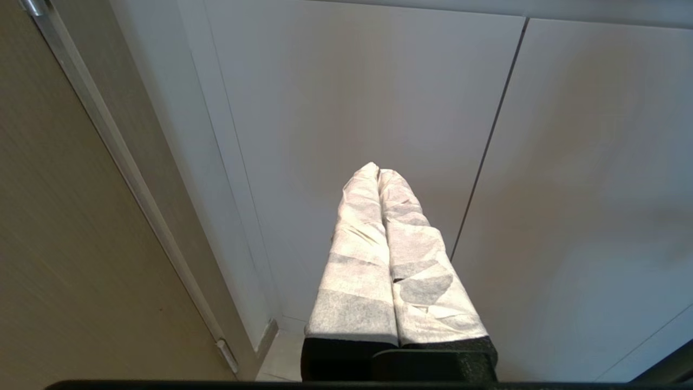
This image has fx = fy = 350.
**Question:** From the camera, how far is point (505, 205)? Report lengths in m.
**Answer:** 0.615 m

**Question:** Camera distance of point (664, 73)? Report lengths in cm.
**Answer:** 44.2 cm

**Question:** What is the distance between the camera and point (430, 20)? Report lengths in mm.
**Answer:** 457 mm

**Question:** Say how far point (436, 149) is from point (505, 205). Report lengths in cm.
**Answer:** 16.1 cm

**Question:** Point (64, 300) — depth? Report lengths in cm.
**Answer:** 43.9 cm

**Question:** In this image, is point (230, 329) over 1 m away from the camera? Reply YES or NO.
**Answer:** NO

